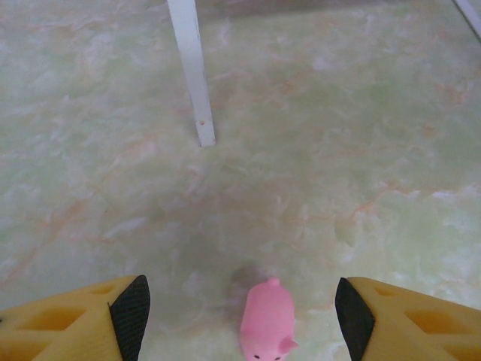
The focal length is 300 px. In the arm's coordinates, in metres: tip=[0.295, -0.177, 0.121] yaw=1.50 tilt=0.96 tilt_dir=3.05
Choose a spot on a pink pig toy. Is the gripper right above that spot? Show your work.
Pink pig toy: pixel (267, 320)
Going straight down, the gripper lands at: (238, 298)
Error right in the image: about 0.017 m
Error up in the image: about -0.013 m
Image right, in the arm's axes = (cos(yaw), sin(yaw)) = (cos(1.50), sin(1.50)) = (0.071, 0.997)
Image up, in the arm's axes = (-sin(yaw), cos(yaw)) = (-0.997, 0.071)
Move = error right * image right + error up * image up = 0.017 * (0.071, 0.997) + (-0.013) * (-0.997, 0.071) = (0.014, 0.016) m
New position = tip + move = (0.295, -0.177) + (0.014, 0.016) = (0.309, -0.161) m
Length of the move = sqrt(0.014^2 + 0.016^2) = 0.021 m
Lined up (within 0.02 m)? 0.021 >= 0.02, so no
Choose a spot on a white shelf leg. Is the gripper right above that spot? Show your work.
White shelf leg: pixel (183, 10)
Going straight down, the gripper lands at: (238, 298)
Error right in the image: about -0.029 m
Error up in the image: about 0.108 m
Image right, in the arm's axes = (cos(yaw), sin(yaw)) = (cos(1.50), sin(1.50)) = (0.071, 0.997)
Image up, in the arm's axes = (-sin(yaw), cos(yaw)) = (-0.997, 0.071)
Move = error right * image right + error up * image up = -0.029 * (0.071, 0.997) + 0.108 * (-0.997, 0.071) = (-0.110, -0.021) m
New position = tip + move = (0.295, -0.177) + (-0.110, -0.021) = (0.185, -0.198) m
Length of the move = sqrt((-0.110)^2 + (-0.021)^2) = 0.112 m
Lined up (within 0.02 m)? 0.112 >= 0.02, so no
